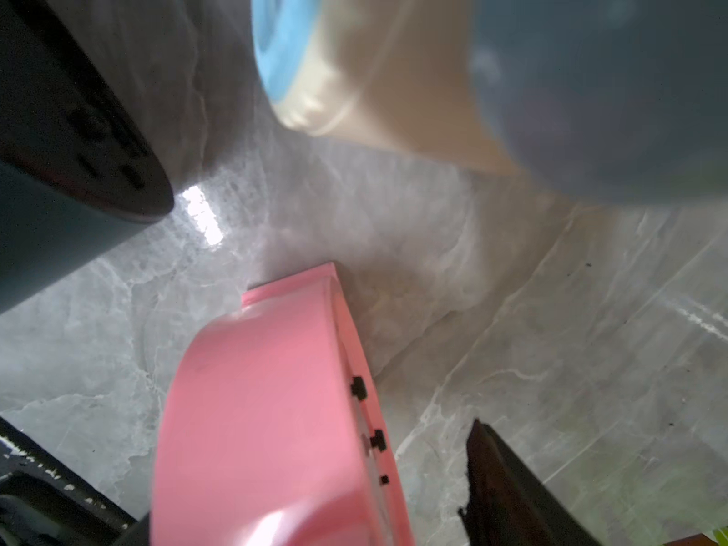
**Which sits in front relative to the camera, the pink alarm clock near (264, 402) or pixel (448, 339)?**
pink alarm clock near (264, 402)

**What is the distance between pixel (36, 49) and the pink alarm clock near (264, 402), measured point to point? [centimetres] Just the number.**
8.6

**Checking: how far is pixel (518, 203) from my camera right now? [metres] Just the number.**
0.127

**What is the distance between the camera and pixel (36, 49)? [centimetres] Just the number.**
6.0

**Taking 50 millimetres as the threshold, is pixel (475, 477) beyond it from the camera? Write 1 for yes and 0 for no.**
1

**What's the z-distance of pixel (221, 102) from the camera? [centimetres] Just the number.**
9.5

